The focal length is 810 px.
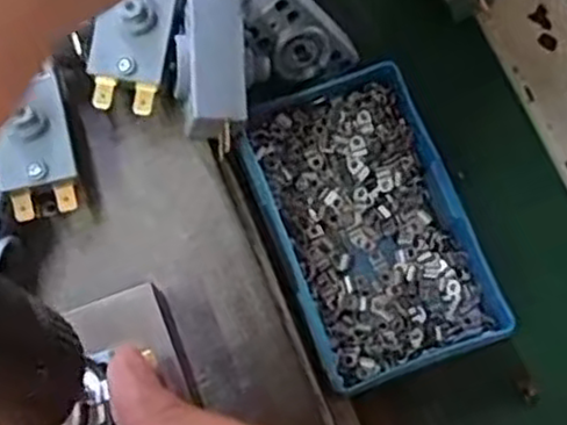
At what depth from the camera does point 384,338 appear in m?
0.305

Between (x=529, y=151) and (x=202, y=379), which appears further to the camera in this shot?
(x=529, y=151)

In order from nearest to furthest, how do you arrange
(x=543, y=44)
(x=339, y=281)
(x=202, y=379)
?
(x=202, y=379) < (x=339, y=281) < (x=543, y=44)

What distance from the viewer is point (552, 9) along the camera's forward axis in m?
0.351

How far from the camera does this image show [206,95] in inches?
11.11

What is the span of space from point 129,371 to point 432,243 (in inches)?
5.44

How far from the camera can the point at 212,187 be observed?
30.2 cm

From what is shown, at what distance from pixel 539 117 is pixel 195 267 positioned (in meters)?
0.157

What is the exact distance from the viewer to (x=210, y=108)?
282 millimetres

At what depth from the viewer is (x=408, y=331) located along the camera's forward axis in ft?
1.006

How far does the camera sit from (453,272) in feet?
1.035

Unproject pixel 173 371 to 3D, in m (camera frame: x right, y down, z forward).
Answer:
(-0.035, 0.051, 0.259)

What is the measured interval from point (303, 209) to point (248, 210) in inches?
1.12

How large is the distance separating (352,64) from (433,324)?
107 millimetres

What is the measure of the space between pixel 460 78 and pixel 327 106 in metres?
0.075

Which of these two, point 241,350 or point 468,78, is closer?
point 241,350

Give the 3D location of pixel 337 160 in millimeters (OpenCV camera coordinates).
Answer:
(22, -21, 326)

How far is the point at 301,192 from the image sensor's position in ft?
1.058

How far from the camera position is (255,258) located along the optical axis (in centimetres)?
29.6

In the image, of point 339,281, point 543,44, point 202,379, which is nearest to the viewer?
point 202,379

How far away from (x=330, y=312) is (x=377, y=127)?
7.7 centimetres

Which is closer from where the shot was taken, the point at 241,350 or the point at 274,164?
the point at 241,350

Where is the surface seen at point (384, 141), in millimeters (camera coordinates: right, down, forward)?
(40, -28, 324)
